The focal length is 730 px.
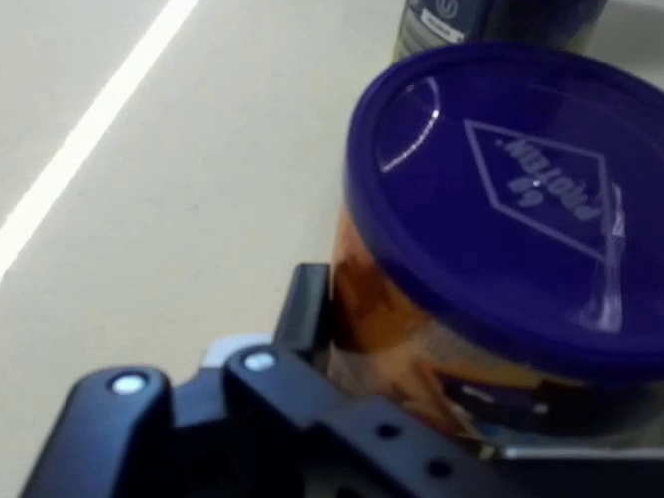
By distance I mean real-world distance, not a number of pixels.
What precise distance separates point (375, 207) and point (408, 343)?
2.4 cm

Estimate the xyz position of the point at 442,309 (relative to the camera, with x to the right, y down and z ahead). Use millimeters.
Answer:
(17, 9, 113)

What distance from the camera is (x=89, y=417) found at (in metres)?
0.104

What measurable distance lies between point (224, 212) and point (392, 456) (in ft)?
0.427

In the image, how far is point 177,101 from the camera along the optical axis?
0.235 m

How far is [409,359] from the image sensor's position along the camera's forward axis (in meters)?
0.124

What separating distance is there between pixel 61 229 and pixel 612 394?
0.144 meters

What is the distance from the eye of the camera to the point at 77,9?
0.849 feet

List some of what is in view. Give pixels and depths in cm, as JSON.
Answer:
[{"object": "purple lid", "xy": [561, 202], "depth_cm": 12.8}]

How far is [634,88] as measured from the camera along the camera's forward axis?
150 millimetres

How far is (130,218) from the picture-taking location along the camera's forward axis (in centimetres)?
20.1

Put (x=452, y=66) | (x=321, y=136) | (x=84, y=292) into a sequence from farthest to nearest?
(x=321, y=136)
(x=84, y=292)
(x=452, y=66)

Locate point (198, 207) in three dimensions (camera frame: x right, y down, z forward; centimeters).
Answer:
(-3.7, -1.2, 20.7)

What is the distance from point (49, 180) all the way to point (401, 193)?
0.400 feet

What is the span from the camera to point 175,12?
266 millimetres

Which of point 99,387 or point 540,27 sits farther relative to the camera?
point 540,27

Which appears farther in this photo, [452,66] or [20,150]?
[20,150]

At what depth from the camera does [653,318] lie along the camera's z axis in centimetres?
11.2
